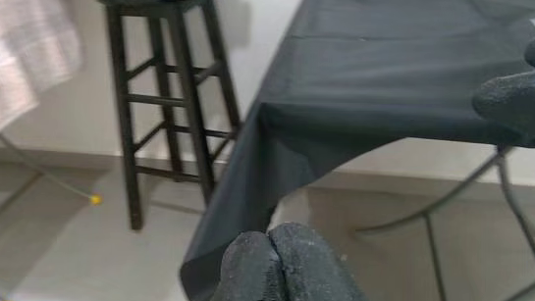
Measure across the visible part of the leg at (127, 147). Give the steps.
Physical size: about 59.3 cm
Edges: (113, 6), (136, 230)
Size in pixels = sqrt((136 - 113)^2 + (230 - 6)^2) = 225 px
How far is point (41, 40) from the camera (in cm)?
77.4
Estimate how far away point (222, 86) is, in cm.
106.3
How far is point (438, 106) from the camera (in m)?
0.300
